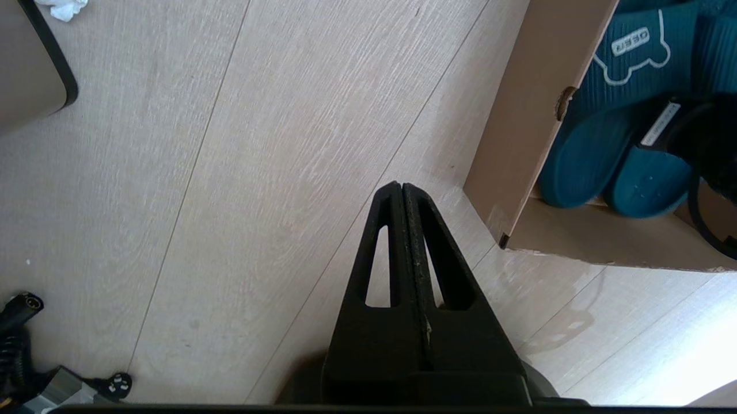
Question: depth from camera for the shoebox at <535, 115>
(1) 11.9 inches
(2) 7.1 inches
Answer: 1

Question: Compare the spot at <569, 386> with the spot at <414, 43>: which one is closer to the camera?
(1) the spot at <569, 386>
(2) the spot at <414, 43>
Answer: 2

Question: Please tell me the depth of the spot at <602, 240> as seen from the camera.
(1) 14.9 inches
(2) 26.1 inches
(3) 45.8 inches
Answer: 1

Question: what depth is the spot at <35, 85> at
(1) 22.9 inches
(2) 12.6 inches
Answer: 2

Question: In the actual world, the shoebox at <535, 115> is how far from the spot at <414, 43>?
(1) 14.7 inches
(2) 5.3 inches
(3) 8.9 inches
Answer: 2

Question: What distance separates the spot at <174, 34> from the camera?
(1) 23.4 inches
(2) 13.5 inches
Answer: 2

Question: What's the depth to the spot at <592, 130>?
(1) 14.0 inches
(2) 8.9 inches
Answer: 1

Question: Where along the depth axis is the spot at <206, 92>, counting from the camera?
(1) 14.7 inches
(2) 21.5 inches
Answer: 1

